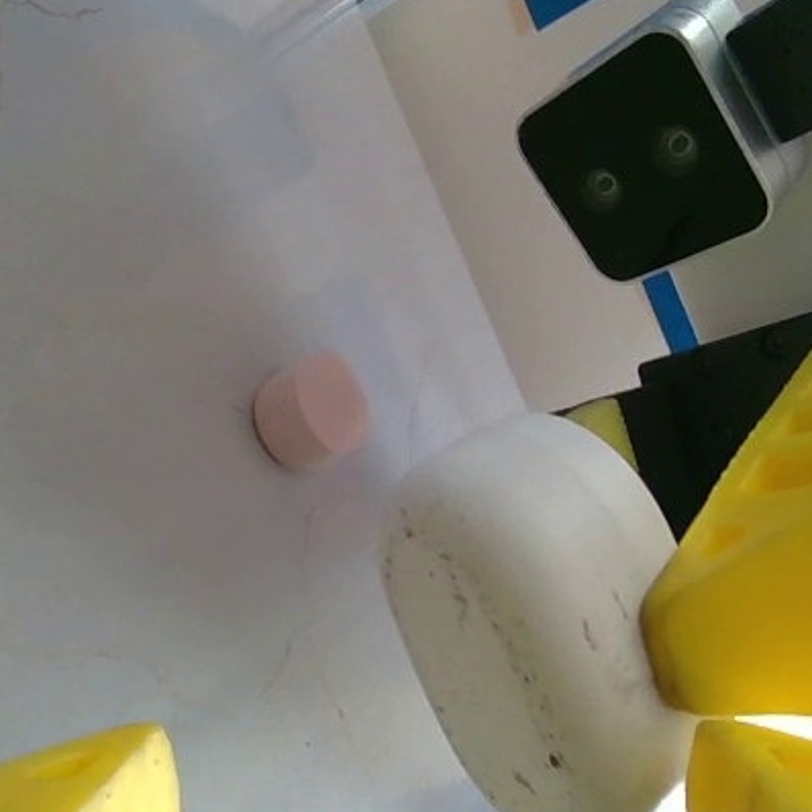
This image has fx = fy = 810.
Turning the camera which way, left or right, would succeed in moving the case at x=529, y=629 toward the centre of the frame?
right
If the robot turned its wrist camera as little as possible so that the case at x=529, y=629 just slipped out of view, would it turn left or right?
left
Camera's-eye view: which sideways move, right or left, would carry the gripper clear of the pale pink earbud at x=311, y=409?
right
